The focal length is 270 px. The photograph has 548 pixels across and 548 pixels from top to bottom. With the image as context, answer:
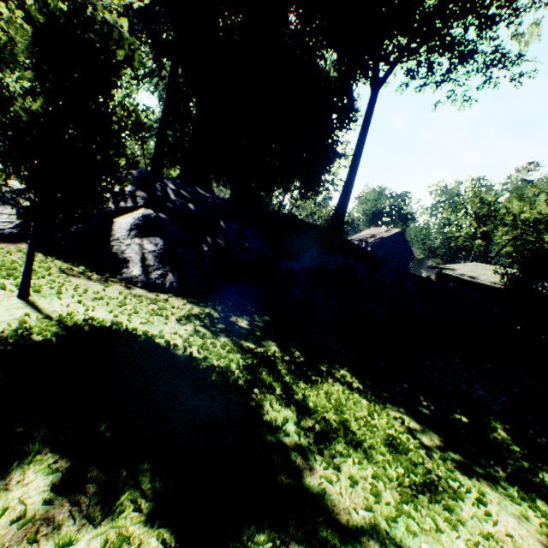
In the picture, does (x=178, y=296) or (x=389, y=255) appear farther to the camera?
(x=389, y=255)

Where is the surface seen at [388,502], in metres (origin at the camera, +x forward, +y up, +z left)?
(2.68, -2.23, -1.12)

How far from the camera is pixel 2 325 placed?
370 cm

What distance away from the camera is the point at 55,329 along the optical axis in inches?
156

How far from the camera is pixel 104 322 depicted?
4.46 meters

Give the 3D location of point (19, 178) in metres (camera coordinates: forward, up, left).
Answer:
(3.99, 1.39, 3.71)

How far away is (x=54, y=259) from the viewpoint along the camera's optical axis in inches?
269

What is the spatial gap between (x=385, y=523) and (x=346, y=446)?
82cm

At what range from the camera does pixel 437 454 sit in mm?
3721

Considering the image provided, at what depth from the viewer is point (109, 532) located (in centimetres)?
184

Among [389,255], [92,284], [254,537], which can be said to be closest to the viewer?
[254,537]

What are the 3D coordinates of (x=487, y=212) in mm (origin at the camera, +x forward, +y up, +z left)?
(41750, 9329, -32552)

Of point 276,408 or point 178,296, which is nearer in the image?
point 276,408

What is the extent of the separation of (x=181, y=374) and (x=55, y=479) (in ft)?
5.87

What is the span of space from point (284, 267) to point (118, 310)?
498 centimetres

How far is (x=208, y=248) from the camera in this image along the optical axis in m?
8.35

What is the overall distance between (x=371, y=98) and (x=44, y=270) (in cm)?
1635

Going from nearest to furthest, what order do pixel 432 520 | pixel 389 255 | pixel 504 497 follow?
pixel 432 520, pixel 504 497, pixel 389 255

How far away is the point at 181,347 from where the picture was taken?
14.9ft

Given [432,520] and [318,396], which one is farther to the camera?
[318,396]

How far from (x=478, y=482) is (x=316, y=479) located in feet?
7.01

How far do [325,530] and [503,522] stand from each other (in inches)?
84.8

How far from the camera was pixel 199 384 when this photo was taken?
362 centimetres
